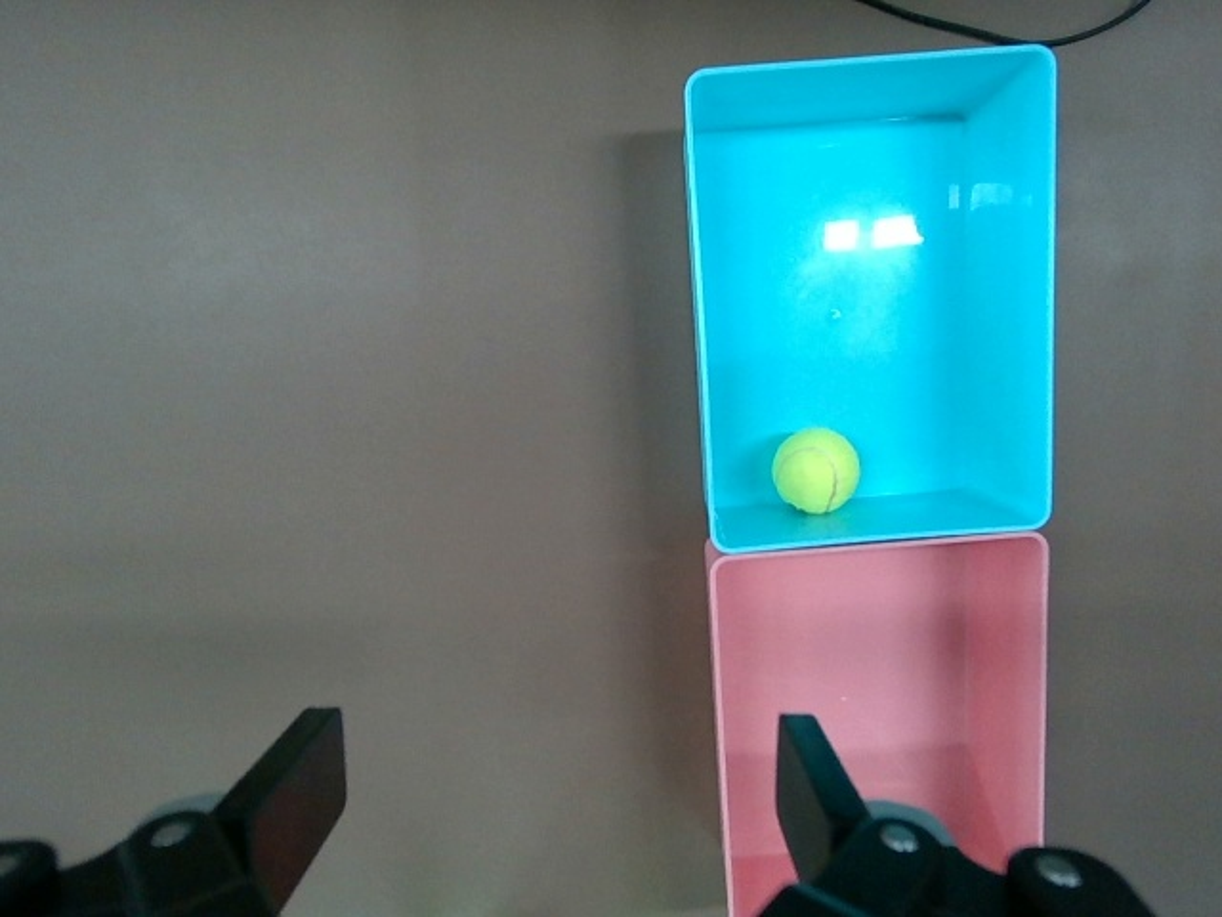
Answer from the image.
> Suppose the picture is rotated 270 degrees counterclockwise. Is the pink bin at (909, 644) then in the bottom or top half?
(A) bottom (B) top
(A)
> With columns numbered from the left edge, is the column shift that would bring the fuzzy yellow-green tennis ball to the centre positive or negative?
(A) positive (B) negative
(B)
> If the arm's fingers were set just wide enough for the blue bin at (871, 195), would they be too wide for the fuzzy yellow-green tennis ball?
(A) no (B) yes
(B)
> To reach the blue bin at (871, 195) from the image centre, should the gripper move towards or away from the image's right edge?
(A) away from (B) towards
(B)
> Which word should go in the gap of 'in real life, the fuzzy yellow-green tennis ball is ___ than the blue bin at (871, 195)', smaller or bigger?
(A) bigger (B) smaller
(B)
